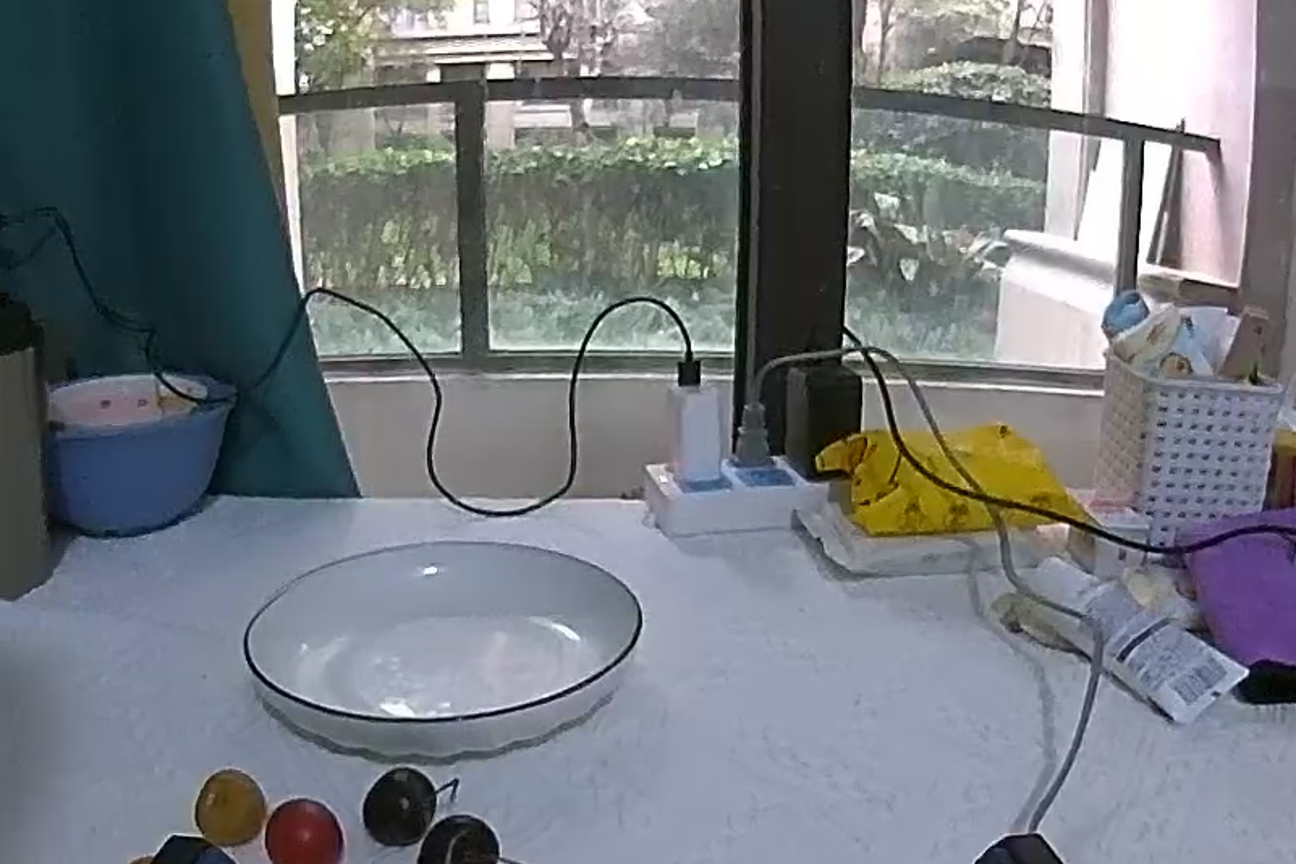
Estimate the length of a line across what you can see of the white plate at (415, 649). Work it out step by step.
Real span ≈ 17.4 cm
Opposite edges: (245, 650), (631, 650)
Span in pixels = 631 − 245 = 386 px
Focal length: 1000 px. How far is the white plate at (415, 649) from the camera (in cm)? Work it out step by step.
Depth = focal length × real span ÷ span in pixels = 1000 × 17.4 ÷ 386 = 45.1 cm
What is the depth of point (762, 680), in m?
0.45
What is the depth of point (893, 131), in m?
1.98
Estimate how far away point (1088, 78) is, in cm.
208.1
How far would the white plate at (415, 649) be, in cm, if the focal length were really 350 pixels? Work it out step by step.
Depth = focal length × real span ÷ span in pixels = 350 × 17.4 ÷ 386 = 15.8 cm
